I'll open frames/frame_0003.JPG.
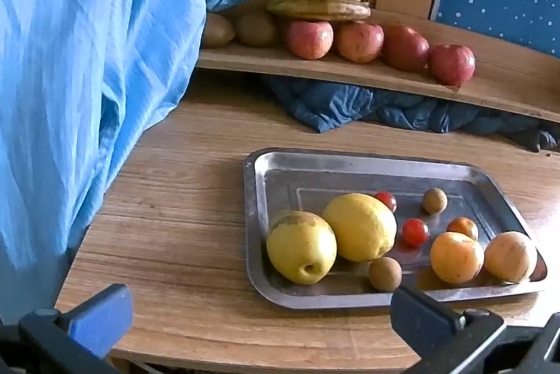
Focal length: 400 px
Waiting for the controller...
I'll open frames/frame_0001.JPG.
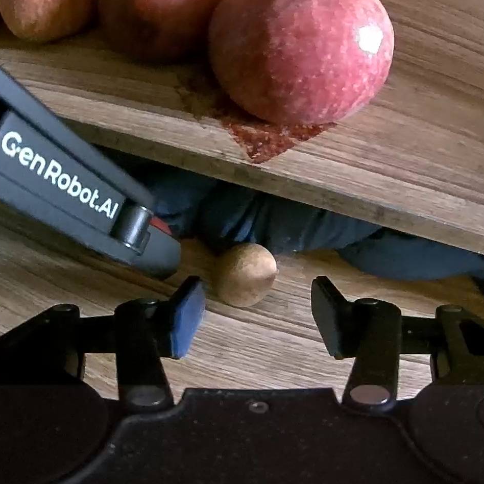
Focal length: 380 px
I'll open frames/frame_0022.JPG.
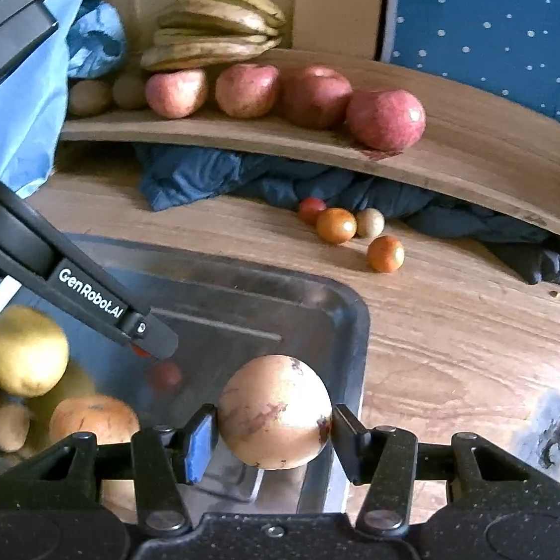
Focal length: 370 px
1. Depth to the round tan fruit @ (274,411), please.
Approximately 12 cm.
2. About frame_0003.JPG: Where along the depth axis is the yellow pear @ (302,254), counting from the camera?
Approximately 28 cm.
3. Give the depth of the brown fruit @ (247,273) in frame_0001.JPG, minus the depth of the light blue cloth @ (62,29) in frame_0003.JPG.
-11 cm.
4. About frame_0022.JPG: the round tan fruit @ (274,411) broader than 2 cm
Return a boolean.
True
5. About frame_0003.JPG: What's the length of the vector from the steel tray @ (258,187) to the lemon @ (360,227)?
Approximately 12 cm.
